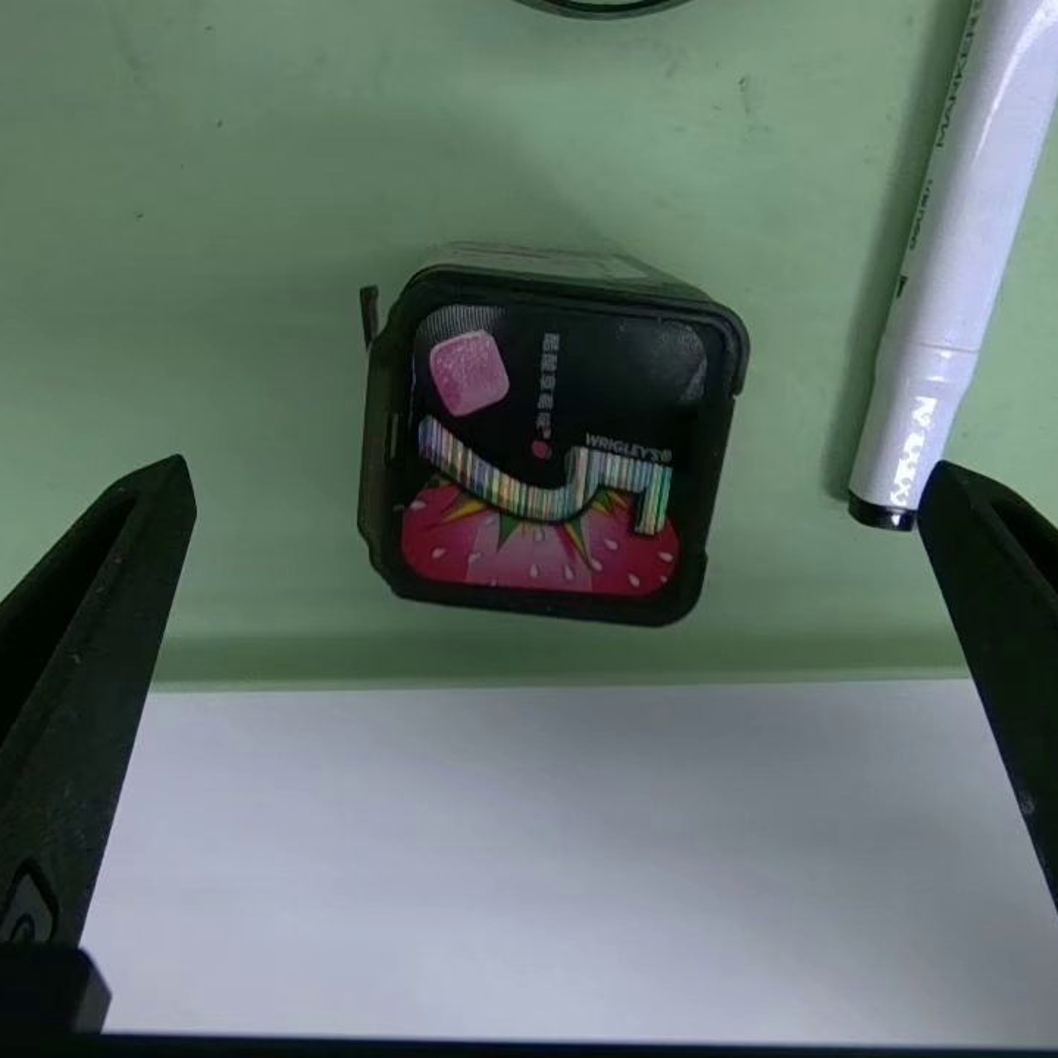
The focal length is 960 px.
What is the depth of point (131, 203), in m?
0.181
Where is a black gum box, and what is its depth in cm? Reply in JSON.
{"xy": [557, 362], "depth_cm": 11.0}
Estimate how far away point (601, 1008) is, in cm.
24.8
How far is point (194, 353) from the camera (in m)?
0.190
